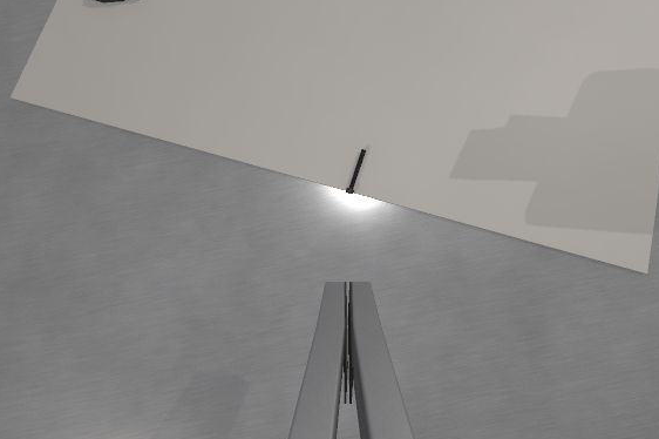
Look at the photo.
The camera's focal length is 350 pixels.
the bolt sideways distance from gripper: 0.6 centimetres to the right.
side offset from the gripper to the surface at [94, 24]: 16.0 centimetres to the left.
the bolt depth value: 19.7 centimetres.
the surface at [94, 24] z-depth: 22.8 centimetres.
